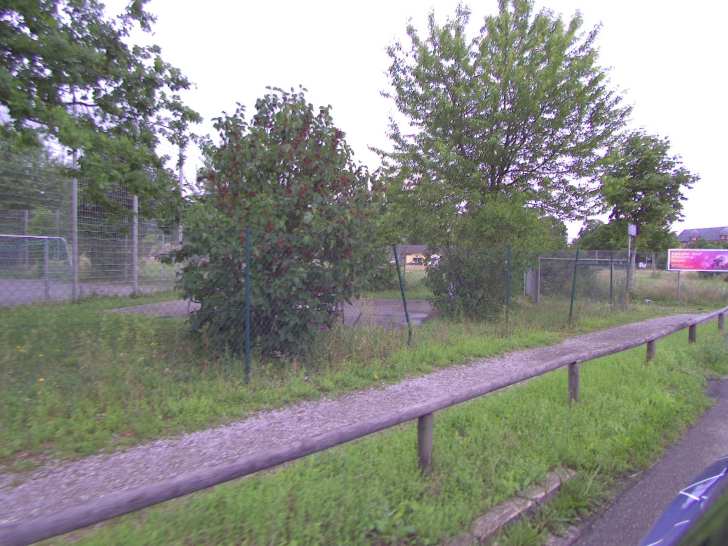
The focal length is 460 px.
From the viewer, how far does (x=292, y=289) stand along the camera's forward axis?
6.08 m

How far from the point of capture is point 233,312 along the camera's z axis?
5.76 m

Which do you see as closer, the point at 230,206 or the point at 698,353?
the point at 230,206

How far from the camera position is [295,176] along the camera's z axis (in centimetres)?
684

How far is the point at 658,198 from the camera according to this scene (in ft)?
63.0

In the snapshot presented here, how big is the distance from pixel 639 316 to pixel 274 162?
11245 mm

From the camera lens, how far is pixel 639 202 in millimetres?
19086

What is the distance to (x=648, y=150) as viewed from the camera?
63.7 ft

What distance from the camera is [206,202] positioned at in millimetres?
6732

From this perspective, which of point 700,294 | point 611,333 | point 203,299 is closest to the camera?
point 203,299

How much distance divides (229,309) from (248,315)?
0.99 ft

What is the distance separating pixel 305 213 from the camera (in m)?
5.74

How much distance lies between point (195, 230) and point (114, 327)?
442cm

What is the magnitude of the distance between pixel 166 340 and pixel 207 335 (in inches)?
65.4

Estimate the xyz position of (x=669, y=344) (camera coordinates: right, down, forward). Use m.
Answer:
(5.03, 1.13, 8.01)

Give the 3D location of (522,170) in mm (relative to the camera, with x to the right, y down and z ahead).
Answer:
(5122, -3219, 15305)

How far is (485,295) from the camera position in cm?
1294

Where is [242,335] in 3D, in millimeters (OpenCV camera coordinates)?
(-1732, 857, 6367)

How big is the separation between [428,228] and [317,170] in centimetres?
516

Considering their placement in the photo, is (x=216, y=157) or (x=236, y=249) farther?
(x=216, y=157)

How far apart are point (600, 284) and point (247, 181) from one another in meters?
16.8

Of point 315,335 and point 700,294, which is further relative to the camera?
point 700,294

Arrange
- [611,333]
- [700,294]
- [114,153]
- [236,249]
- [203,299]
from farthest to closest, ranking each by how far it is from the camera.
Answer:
[700,294], [611,333], [114,153], [203,299], [236,249]
